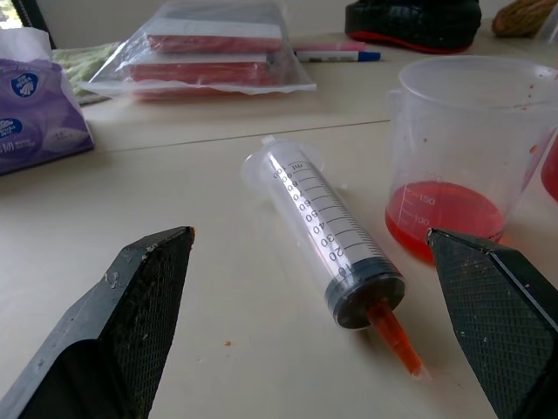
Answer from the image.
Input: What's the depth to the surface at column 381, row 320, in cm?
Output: 14.1
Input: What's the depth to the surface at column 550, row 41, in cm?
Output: 46.5
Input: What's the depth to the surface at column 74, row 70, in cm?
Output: 44.7
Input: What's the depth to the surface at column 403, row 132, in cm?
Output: 17.2
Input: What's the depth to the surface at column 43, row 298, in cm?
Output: 18.0
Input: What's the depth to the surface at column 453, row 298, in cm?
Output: 8.7
